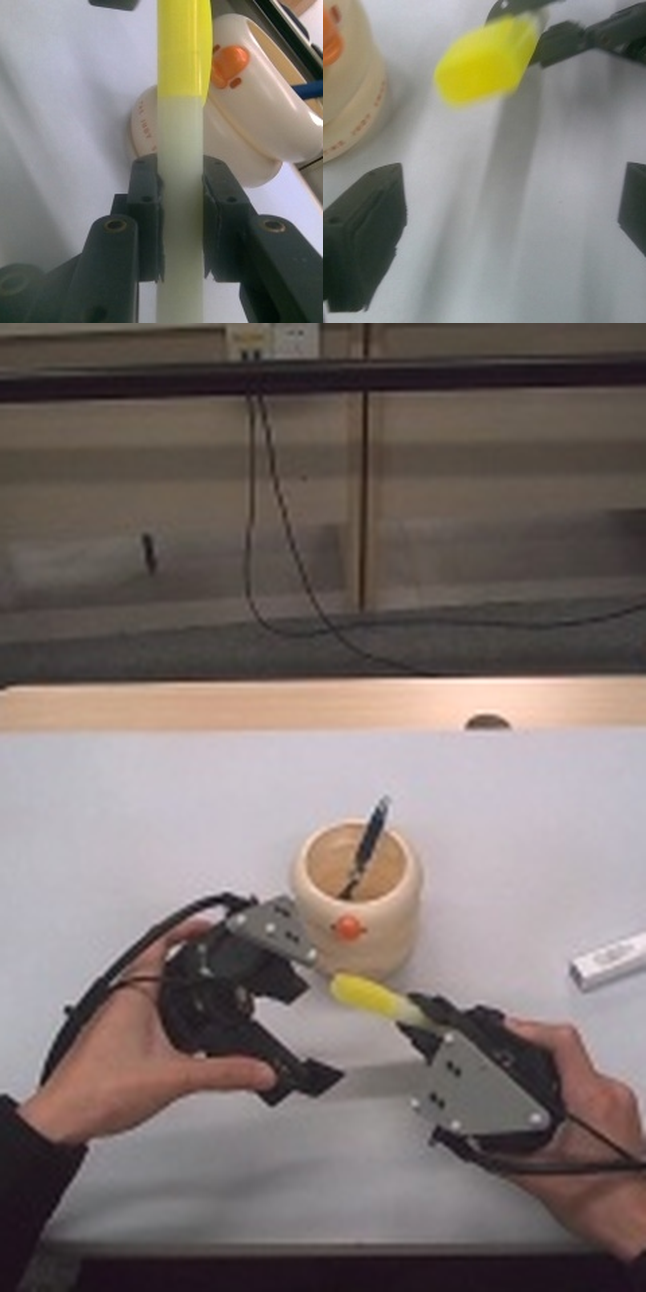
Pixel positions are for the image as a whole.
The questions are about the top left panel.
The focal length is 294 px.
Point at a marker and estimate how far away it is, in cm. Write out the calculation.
Position in the image: (180, 167)
Opposite edges: (158, 161), (203, 161)
Size in the image = 203 − 158 = 45 px
True size ≈ 1.3 cm
Distance = focal length × true size / size in the image = 294 × 1.3 / 45 = 8.5 cm
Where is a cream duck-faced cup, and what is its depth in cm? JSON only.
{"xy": [263, 127], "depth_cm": 14.8}
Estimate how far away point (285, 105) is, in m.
0.14
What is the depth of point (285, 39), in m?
1.07
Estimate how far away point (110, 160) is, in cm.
18.0
